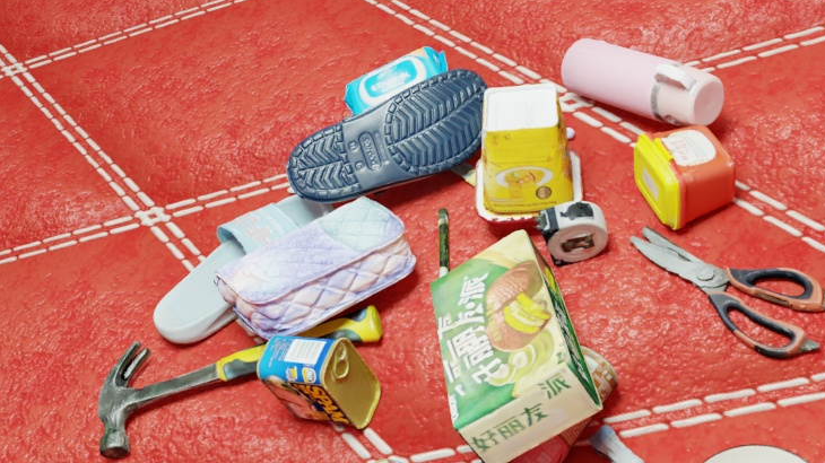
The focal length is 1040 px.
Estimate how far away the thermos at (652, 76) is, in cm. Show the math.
Opposite edges: (562, 62), (723, 106)
Real size across the view: about 18.2 cm
Size in the image = sqrt((723 - 562)^2 + (106 - 62)^2) = 167 px
Distance = focal length * real size / size in the image = 1040 * 18.2 / 167 = 113.3 cm
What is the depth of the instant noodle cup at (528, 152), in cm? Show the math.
Opposite edges: (528, 84), (528, 220)
Real size across the view: about 14.4 cm
Size in the image = 220 - 84 = 136 px
Distance = focal length * real size / size in the image = 1040 * 14.4 / 136 = 110.1 cm
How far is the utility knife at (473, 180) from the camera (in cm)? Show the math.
Opposite edges: (454, 167), (516, 223)
Real size across the view: about 9.4 cm
Size in the image = sqrt((516 - 454)^2 + (223 - 167)^2) = 84 px
Distance = focal length * real size / size in the image = 1040 * 9.4 / 84 = 116.4 cm
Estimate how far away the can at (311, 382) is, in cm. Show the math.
Opposite edges: (259, 379), (378, 379)
Real size across the view: about 11.7 cm
Size in the image = 378 - 259 = 119 px
Distance = focal length * real size / size in the image = 1040 * 11.7 / 119 = 102.3 cm
